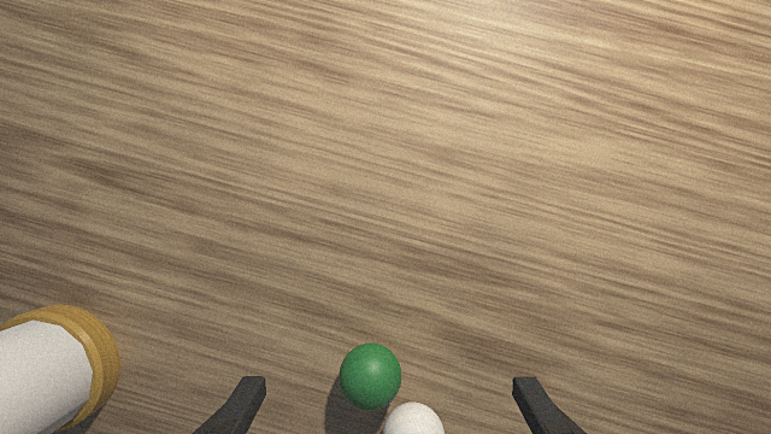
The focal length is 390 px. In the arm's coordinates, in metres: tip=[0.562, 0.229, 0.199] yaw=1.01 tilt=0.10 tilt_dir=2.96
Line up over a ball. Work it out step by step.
Ball: at (370, 376)
Going straight down, the gripper lands at: (396, 277)
Offset right in the picture ≈ -0.016 m
Offset up in the picture ≈ -0.054 m
Picture right, in the arm's axes = (cos(yaw), sin(yaw)) = (cos(1.01), sin(1.01)) = (0.532, 0.847)
Picture up, in the arm's axes = (-sin(yaw), cos(yaw)) = (-0.847, 0.532)
Move = offset right * picture right + offset up * picture up = -0.016 * (0.532, 0.847) + (-0.054) * (-0.847, 0.532) = (0.037, -0.042) m
Target = tip + move = (0.562, 0.229) + (0.037, -0.042) = (0.599, 0.187) m
Distance to move = sqrt(0.037^2 + (-0.042)^2) = 0.056 m
Lined up already (within 0.02 m)? 0.056 >= 0.02, so no
